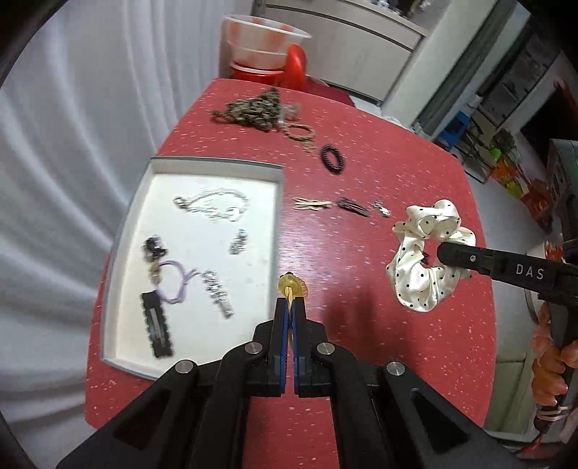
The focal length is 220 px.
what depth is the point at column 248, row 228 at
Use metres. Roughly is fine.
0.29 metres.
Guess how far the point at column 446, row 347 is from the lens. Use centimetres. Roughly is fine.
29 centimetres.
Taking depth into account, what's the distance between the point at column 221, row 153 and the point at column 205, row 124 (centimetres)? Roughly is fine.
9 centimetres.
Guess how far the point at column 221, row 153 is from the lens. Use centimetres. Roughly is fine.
33 centimetres.
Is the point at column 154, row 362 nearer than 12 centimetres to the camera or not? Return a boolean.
False
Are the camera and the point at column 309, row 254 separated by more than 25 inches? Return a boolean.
False
